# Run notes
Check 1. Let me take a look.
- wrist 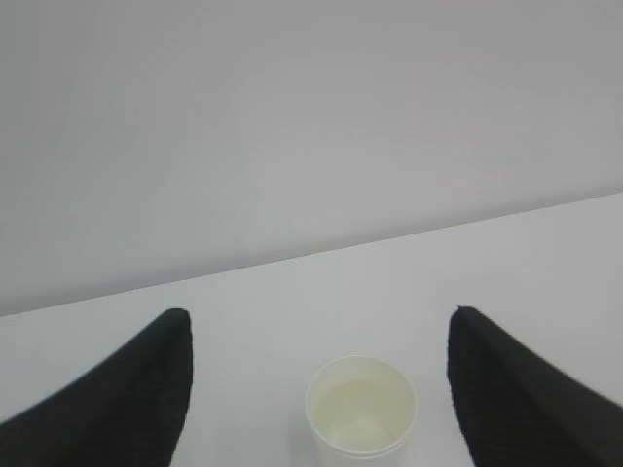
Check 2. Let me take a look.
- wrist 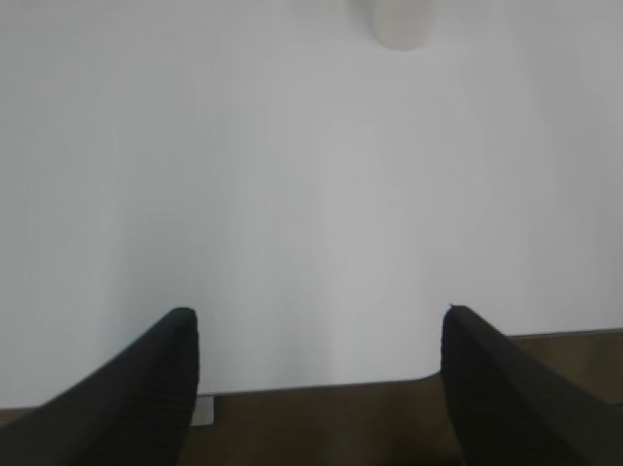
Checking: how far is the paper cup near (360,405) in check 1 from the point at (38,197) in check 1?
Best guess: 37.9 cm.
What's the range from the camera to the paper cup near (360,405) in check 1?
Looks like 36.2 cm.
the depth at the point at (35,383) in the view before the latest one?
45.1 cm or so.
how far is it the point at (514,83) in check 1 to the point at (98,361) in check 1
Around 52.5 cm.
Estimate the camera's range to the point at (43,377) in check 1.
45.7 cm or so.
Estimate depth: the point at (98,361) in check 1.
Roughly 47.0 cm.
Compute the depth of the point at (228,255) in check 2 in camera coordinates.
35.9 cm or so.
